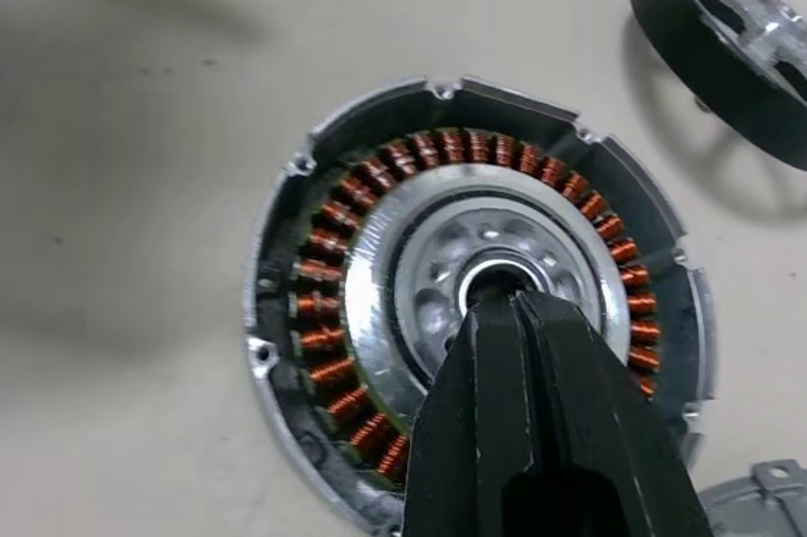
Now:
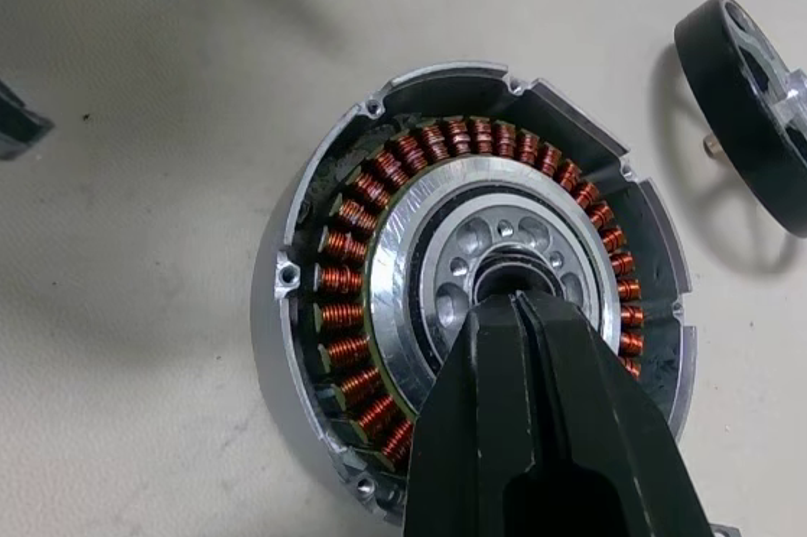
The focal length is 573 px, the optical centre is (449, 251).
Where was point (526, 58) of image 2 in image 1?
[480, 64]
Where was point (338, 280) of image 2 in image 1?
[318, 340]
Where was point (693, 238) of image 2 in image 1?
[704, 200]
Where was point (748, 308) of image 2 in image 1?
[783, 257]
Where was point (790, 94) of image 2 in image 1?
[769, 28]
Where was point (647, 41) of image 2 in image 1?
[608, 11]
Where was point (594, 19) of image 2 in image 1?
[545, 5]
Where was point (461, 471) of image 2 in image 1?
on the gripper
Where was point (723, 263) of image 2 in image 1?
[744, 217]
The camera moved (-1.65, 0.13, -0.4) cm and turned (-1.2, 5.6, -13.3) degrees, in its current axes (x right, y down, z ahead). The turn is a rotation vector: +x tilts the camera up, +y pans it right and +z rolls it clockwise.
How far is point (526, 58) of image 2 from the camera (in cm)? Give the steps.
In image 1: (480, 64)
Lens distortion: small
Without the rotation = (480, 64) rotated by (1.2, -5.6, 13.3) degrees = (468, 57)
Disparity in x = 468 - 526 = -58 px
Pixels from centre = 468 - 449 = 19 px
Depth = (focal length * move right - pixels from centre * move ahead) / disparity = (573 * (-1.65) - 19 * (-0.4)) / (-58) = (-945.45 - (-7.6)) / (-58) = -937.85 / (-58) = 16.2 cm
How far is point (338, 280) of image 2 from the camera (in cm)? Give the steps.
In image 1: (318, 340)
Lens distortion: small
Without the rotation = (318, 340) rotated by (1.2, -5.6, 13.3) degrees = (242, 290)
Disparity in x = 242 - 338 = -96 px
Pixels from centre = 242 - 449 = -207 px
Depth = (focal length * move right - pixels from centre * move ahead) / disparity = (573 * (-1.65) - (-207) * (-0.4)) / (-96) = (-945.45 - 82.8) / (-96) = -1028.25 / (-96) = 10.7 cm
